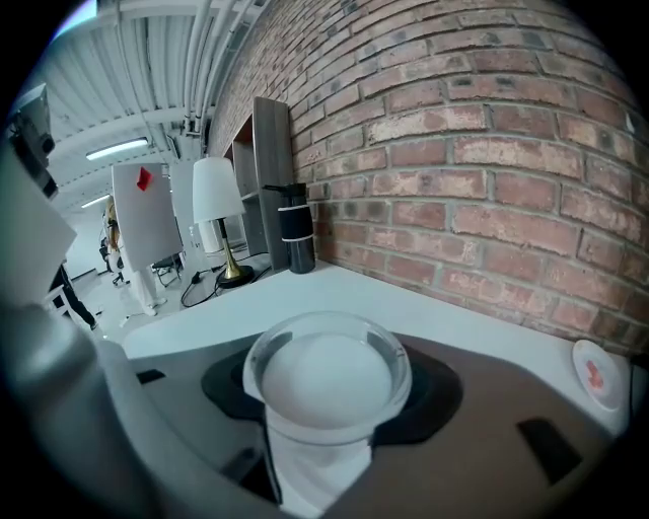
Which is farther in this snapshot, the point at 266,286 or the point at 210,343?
the point at 266,286

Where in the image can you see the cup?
(328, 390)

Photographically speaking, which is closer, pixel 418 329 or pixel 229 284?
pixel 418 329

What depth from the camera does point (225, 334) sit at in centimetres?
23.4

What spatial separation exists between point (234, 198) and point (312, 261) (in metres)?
0.293

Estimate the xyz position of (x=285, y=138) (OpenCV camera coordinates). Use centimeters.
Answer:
(-14.5, -41.6, 44.5)

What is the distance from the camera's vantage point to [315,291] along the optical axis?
0.356m

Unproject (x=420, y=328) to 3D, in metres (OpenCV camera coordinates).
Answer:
(0.155, 0.118, 0.218)

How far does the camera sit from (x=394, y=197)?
0.289 m

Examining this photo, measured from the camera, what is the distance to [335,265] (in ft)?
1.595

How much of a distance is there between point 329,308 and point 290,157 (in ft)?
1.672

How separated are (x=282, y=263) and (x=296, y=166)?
0.350 m

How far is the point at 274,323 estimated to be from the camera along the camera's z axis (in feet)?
0.855

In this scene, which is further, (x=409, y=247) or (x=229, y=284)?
(x=229, y=284)

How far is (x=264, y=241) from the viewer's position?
0.723 m

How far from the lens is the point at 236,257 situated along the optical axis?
69.1 centimetres

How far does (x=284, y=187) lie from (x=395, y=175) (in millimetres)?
265

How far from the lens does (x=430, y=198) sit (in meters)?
0.239
